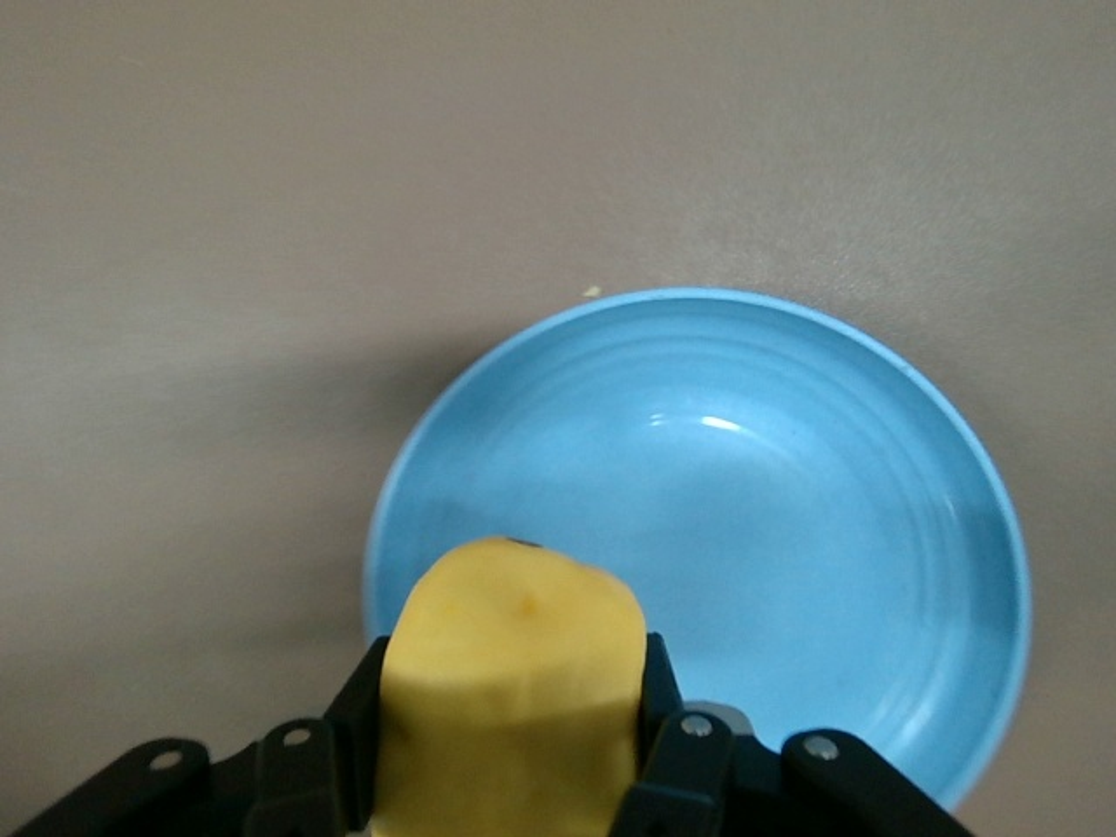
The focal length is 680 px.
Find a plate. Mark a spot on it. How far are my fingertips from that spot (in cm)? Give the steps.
Where the fingertips would meet: at (517, 667), depth: about 16.4 cm
Plate: at (804, 515), depth: about 21.4 cm
Forward = object depth - fingertip depth = 21.4 - 16.4 = 5.0 cm
Right of the fingertips: about 8.8 cm
Down from the fingertips: about -3.0 cm
Distance = sqrt(forward^2 + right^2 + down^2) = sqrt(5.0^2 + 8.8^2 + (-3.0)^2) = 10.6 cm
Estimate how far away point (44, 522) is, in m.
0.25
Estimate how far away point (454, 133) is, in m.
0.22
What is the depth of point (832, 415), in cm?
20.5
